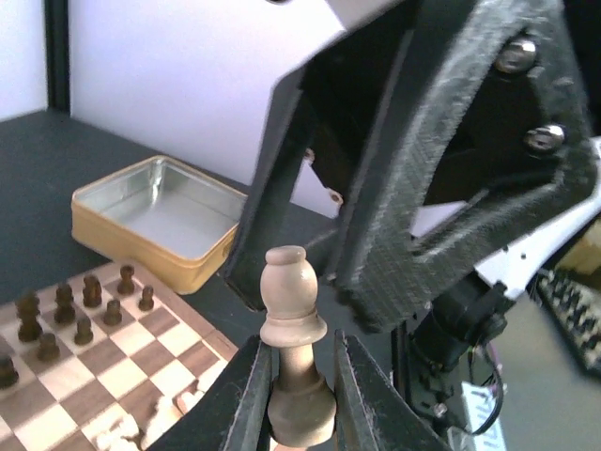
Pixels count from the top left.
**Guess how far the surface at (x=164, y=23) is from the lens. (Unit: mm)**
635 millimetres.

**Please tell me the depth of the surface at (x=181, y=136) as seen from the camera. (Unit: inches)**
29.0 inches.

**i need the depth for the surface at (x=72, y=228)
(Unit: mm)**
451 millimetres.

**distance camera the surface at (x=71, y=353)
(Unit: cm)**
31.7 centimetres.

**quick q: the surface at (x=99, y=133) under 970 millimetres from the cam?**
Yes.

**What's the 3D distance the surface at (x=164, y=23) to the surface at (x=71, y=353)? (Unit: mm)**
566 millimetres.

